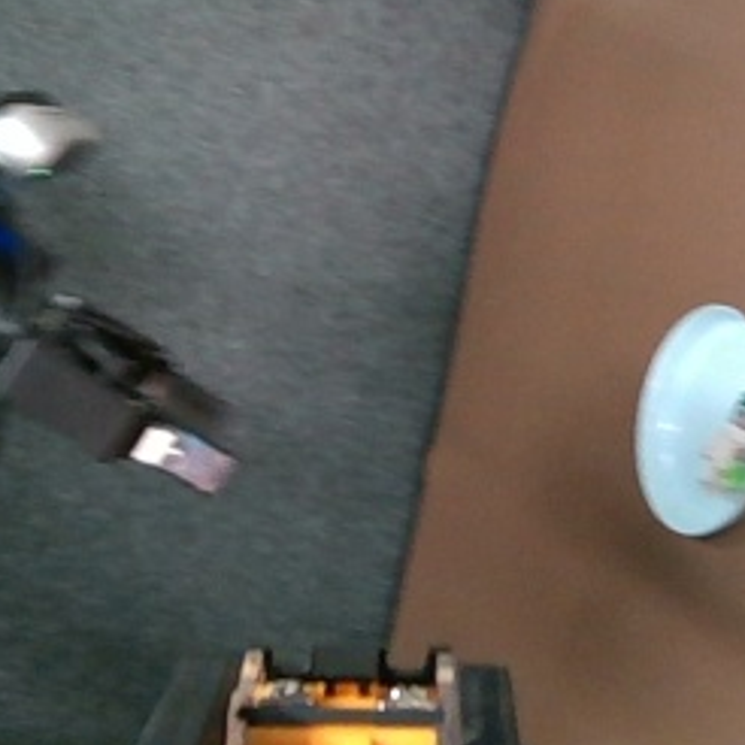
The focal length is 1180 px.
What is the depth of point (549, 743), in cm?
111.1
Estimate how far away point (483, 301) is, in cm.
150.2
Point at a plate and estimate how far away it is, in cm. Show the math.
Location: (713, 386)
Endpoints: (711, 307), (711, 531)
Apparent size = 531 - 307 = 224 px
Real size ~ 18.1 cm
Depth = focal length * real size / apparent size = 1180 * 18.1 / 224 = 95.3 cm
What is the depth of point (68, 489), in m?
1.49
